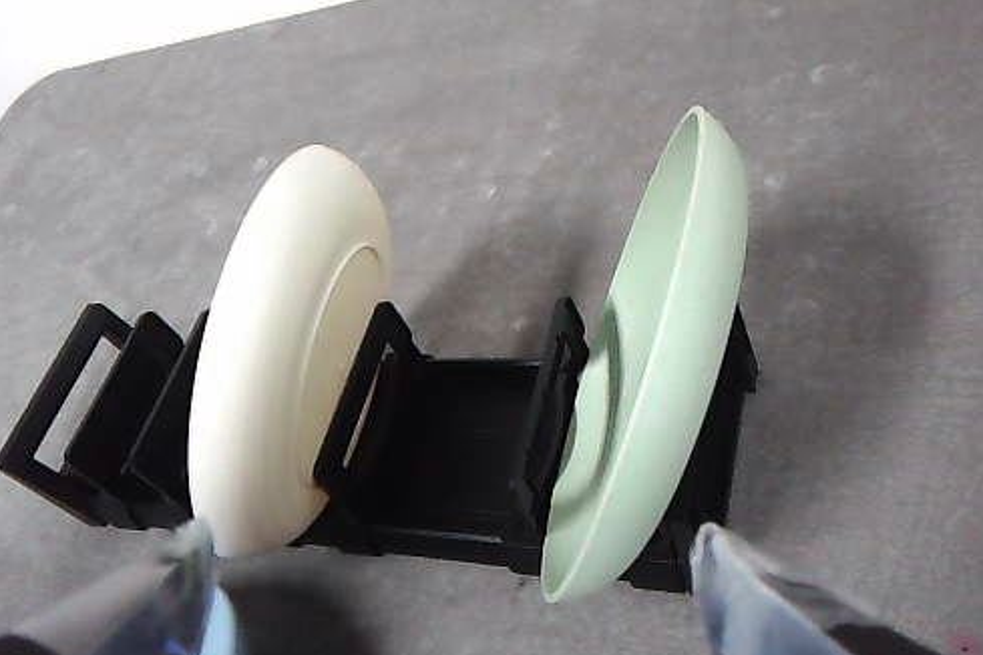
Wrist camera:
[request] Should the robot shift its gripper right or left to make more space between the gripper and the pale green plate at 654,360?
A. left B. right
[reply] A
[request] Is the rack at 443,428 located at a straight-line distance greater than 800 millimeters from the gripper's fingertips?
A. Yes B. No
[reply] B
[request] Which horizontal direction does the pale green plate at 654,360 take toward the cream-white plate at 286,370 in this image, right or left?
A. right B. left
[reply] B
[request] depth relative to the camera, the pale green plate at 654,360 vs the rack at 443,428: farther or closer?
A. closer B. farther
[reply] A
